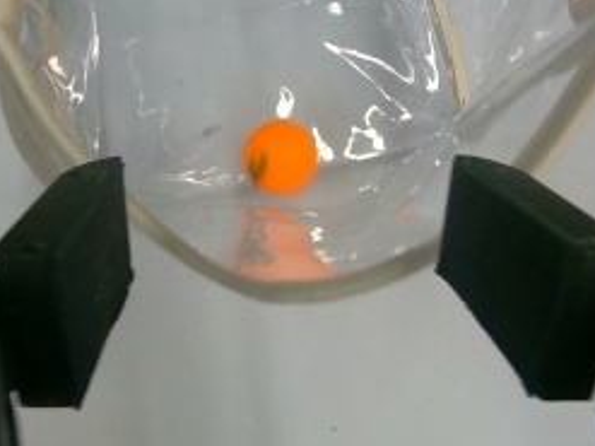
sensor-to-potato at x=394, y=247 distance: Not in the image.
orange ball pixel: x=283, y=157
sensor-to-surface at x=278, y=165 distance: 30.0 centimetres.
